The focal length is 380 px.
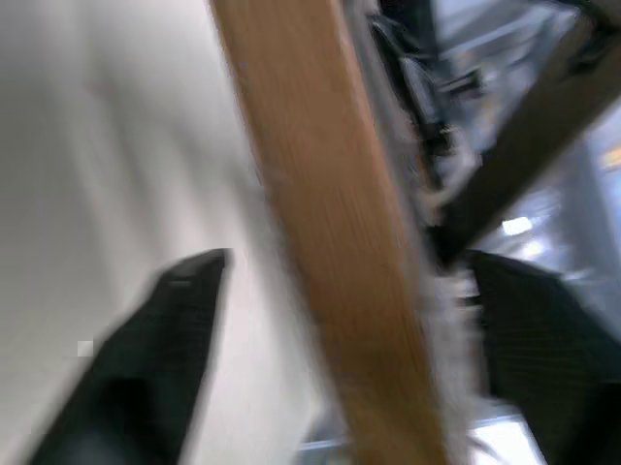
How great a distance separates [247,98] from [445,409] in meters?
0.074

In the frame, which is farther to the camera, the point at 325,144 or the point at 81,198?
the point at 81,198

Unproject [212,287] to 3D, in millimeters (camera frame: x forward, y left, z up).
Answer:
(90, 23, -13)

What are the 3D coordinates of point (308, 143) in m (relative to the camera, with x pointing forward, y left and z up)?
(0.074, 0.001, 0.018)

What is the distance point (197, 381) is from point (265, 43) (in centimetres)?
7.0

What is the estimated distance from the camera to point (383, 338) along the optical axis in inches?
2.94

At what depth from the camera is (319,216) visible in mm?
75

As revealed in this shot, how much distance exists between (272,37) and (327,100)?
0.055 feet

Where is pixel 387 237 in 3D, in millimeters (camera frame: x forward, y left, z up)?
(74, -15, -1)

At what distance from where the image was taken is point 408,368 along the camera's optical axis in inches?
2.93

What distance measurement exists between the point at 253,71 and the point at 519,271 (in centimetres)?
6.8

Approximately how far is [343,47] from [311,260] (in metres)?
0.041

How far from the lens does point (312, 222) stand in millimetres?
75

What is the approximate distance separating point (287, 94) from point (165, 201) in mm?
177

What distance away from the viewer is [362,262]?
0.074 m

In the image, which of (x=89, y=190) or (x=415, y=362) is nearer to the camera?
(x=415, y=362)

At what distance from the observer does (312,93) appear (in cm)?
7.4

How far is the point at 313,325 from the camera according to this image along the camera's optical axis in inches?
3.03

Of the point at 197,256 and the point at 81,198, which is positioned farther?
the point at 81,198

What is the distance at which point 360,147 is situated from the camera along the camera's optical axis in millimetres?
73

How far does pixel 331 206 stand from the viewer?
7.5 cm
